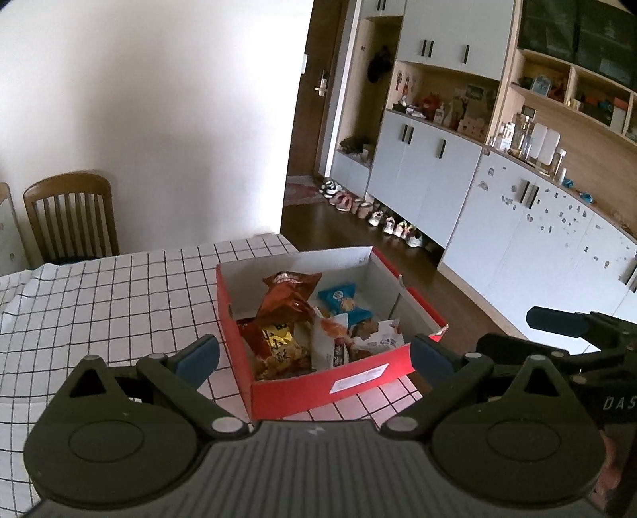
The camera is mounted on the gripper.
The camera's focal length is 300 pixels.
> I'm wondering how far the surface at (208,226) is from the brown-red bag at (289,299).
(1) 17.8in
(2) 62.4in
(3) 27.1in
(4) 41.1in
(4) 41.1in
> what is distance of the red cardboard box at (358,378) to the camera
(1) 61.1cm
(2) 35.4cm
(2) 35.4cm
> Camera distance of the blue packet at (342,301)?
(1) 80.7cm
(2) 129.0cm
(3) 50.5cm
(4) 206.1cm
(3) 50.5cm
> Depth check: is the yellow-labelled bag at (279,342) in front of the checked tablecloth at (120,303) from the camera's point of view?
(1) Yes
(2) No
(1) Yes
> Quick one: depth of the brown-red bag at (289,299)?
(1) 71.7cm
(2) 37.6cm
(2) 37.6cm
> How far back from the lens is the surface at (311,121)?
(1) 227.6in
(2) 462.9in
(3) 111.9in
(3) 111.9in
